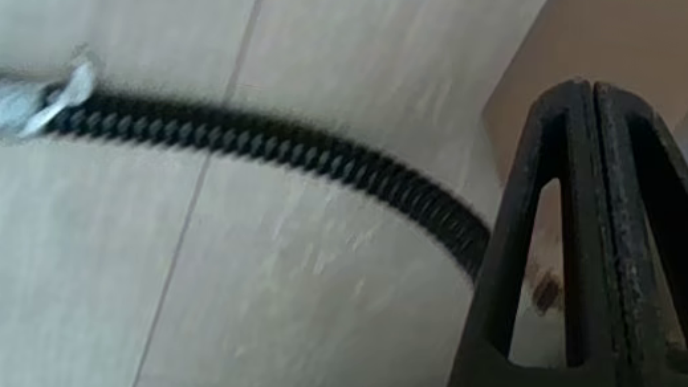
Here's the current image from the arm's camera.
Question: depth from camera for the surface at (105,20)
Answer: That's 38.0 cm.

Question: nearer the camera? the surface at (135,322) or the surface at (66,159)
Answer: The surface at (66,159).

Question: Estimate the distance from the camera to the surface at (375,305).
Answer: The surface at (375,305) sits about 51.1 cm away.

